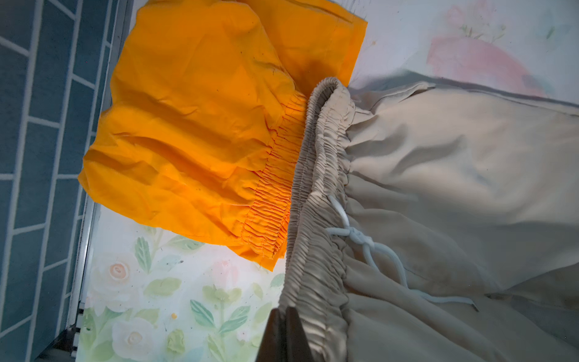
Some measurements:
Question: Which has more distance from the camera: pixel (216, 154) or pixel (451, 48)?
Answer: Pixel (451, 48).

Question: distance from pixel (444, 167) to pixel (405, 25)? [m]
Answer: Around 0.181m.

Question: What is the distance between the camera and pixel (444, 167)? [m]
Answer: Around 0.281m.

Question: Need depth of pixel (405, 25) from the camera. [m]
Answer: Around 0.290m.

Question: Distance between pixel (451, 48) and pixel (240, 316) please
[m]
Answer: Around 0.452m.

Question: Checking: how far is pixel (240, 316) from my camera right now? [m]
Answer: Around 0.289m.

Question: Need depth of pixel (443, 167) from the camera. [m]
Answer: Around 0.281m.

